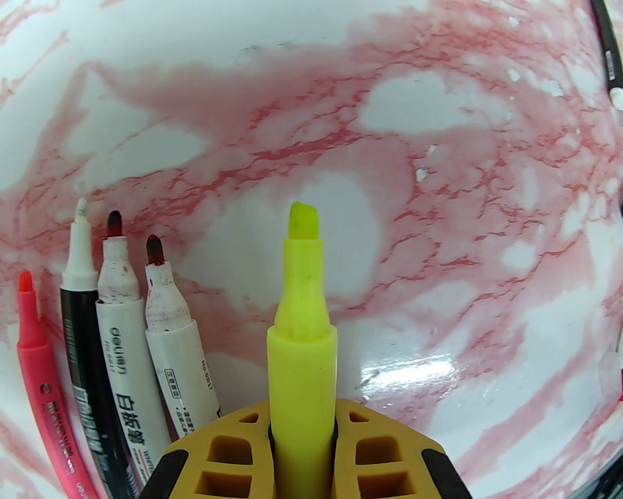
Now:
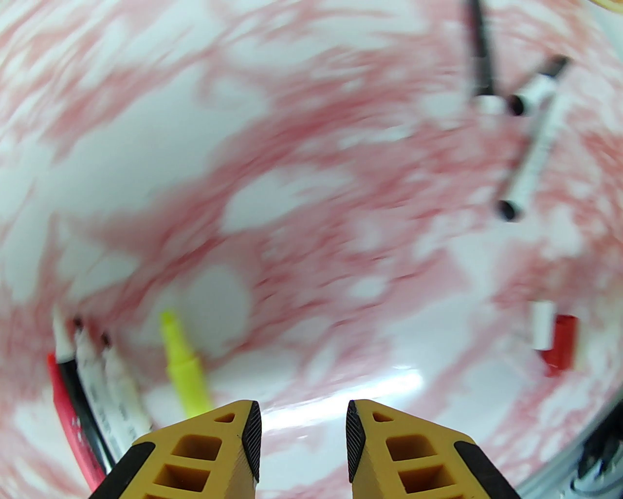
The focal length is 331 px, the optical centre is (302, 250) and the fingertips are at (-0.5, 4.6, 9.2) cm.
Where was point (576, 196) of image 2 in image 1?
out of view
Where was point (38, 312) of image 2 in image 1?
[21, 206]
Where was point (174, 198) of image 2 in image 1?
[290, 64]
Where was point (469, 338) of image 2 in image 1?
[580, 344]
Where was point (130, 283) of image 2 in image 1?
[186, 172]
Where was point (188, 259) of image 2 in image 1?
[296, 153]
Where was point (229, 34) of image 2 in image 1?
out of view
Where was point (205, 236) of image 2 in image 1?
[330, 125]
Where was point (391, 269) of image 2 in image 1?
[541, 240]
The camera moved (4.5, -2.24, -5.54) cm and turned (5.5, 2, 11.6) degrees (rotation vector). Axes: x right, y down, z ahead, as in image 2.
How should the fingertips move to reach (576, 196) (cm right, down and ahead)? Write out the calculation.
Match in image 1: out of view, so can't triangulate
Estimated depth ~ 18.4 cm
Right of the camera ~ 21.7 cm
Down from the camera ~ -4.3 cm
From the fingertips = (right, down, depth) - fingertips = (21.7, -4.3, 18.4) - (-0.5, 4.6, 9.2) = (22.2, -8.9, 9.2) cm
Between the fingers? no
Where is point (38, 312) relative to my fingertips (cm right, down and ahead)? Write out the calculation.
Match in image 1: (21, 206)
Lens distortion: too large to triangulate
Estimated depth ~ 13.9 cm
Right of the camera ~ -15.4 cm
Down from the camera ~ 3.6 cm
From the fingertips = (right, down, depth) - fingertips = (-15.4, 3.6, 13.9) - (-0.5, 4.6, 9.2) = (-14.9, -1.0, 4.7) cm
Between the fingers? no
